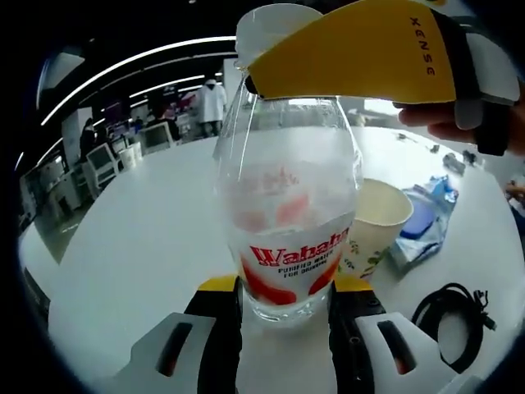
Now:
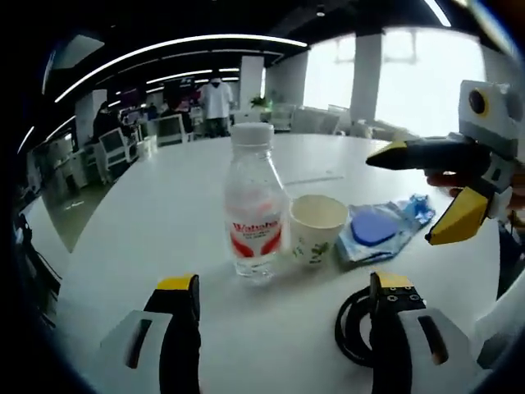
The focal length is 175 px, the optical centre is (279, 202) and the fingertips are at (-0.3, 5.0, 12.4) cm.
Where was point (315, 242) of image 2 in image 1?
[375, 249]
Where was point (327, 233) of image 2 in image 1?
[394, 232]
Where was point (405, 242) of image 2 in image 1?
[445, 228]
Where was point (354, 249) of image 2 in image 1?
[406, 246]
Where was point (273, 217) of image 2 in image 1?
[344, 221]
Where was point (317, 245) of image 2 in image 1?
[376, 253]
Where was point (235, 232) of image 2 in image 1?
[259, 267]
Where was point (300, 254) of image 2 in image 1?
[349, 268]
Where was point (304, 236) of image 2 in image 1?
[359, 242]
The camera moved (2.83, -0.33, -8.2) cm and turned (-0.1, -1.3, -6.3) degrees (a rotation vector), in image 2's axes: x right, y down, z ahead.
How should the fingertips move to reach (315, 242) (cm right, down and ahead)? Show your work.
In image 1: (375, 249)
Lens distortion: too large to triangulate
Depth ≈ 18.6 cm
Right of the camera ≈ 4.0 cm
Down from the camera ≈ 4.4 cm
Offset = (right, down, depth) − fingertips = (4.0, 4.4, 18.6) − (-0.3, 5.0, 12.4) = (4.3, -0.6, 6.2) cm
Would closing now pinch that exact spot? no
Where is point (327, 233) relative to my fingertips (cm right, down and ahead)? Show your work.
In image 1: (394, 232)
Lens distortion: too large to triangulate
Depth ≈ 17.7 cm
Right of the camera ≈ 5.1 cm
Down from the camera ≈ 3.3 cm
Offset = (right, down, depth) − fingertips = (5.1, 3.3, 17.7) − (-0.3, 5.0, 12.4) = (5.4, -1.7, 5.3) cm
Would closing now pinch that exact spot? no
